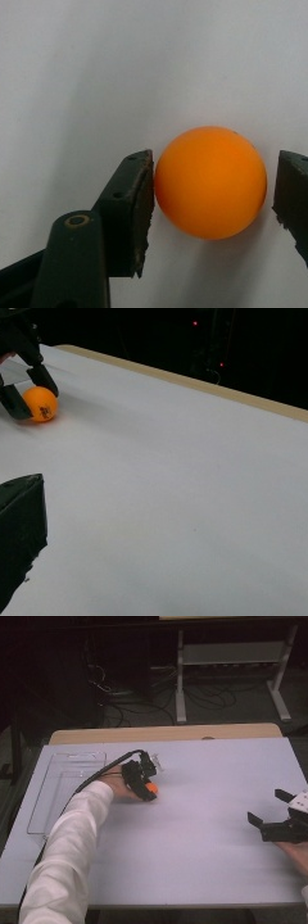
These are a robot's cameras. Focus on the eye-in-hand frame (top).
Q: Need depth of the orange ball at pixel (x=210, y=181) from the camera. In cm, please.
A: Approximately 8.1 centimeters
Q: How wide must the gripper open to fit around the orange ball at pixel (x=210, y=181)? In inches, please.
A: Approximately 1.4 inches
